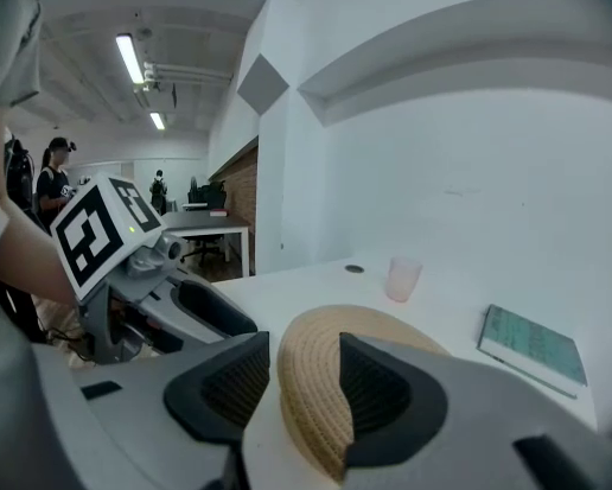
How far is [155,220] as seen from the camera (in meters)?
0.135

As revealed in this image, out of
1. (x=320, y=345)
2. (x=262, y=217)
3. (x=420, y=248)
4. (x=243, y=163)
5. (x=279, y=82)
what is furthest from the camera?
(x=243, y=163)

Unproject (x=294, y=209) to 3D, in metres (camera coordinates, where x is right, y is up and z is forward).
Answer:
(-0.051, 0.163, 0.802)

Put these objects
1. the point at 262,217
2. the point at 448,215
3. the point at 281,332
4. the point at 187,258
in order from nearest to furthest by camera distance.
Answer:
1. the point at 281,332
2. the point at 448,215
3. the point at 262,217
4. the point at 187,258

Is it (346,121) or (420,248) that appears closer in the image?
(420,248)

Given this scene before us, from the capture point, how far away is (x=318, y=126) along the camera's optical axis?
74.7 centimetres

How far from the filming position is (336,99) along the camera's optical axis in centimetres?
66.6

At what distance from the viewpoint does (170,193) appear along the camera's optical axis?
4.566m

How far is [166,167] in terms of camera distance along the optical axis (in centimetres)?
430.7

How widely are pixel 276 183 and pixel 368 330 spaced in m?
0.766

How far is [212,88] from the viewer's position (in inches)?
107.04

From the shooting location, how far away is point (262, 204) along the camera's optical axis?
998mm

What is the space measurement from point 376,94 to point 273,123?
1.704 feet

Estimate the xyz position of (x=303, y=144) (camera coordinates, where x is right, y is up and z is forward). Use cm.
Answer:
(-1.1, 45.2, 73.7)

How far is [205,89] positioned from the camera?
2.710 meters

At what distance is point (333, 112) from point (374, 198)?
1.504 feet

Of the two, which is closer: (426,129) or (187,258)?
(426,129)

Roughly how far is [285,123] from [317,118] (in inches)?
6.37

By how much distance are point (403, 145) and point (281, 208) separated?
0.536 m

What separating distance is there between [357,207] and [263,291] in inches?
18.38

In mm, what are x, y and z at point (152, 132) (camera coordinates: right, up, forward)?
(-4549, 3375, 3747)

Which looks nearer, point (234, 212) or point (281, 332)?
point (281, 332)

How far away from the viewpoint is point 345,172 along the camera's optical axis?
694 mm
